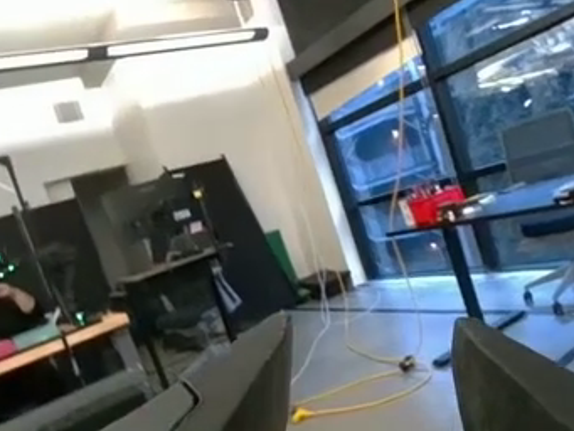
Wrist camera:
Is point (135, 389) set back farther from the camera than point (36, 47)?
No.

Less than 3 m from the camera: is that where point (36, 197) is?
No.

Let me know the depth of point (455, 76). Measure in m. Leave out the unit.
4.14

